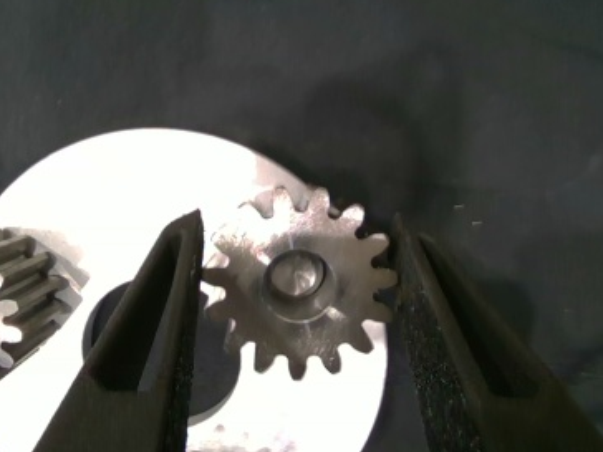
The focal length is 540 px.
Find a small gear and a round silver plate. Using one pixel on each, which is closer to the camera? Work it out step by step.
Small gear: at (300, 280), depth: about 11.6 cm
Round silver plate: at (93, 201), depth: about 15.6 cm
Compare the depths: 11.6 < 15.6
Closer: small gear
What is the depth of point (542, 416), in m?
0.074
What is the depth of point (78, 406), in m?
0.073
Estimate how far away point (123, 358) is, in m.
0.085
